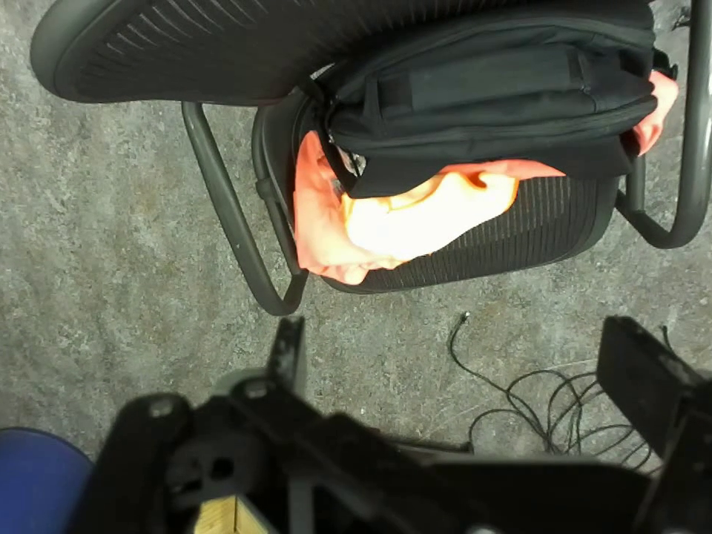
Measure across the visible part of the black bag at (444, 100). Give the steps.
Real span ≈ 26.4 cm
Edge pixels: (322, 111), (650, 84)
Apparent span = √((650 - 322)² + (111 - 84)²) = 329 px
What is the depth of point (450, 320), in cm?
156.5
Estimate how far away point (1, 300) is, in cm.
174.9
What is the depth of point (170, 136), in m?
1.38
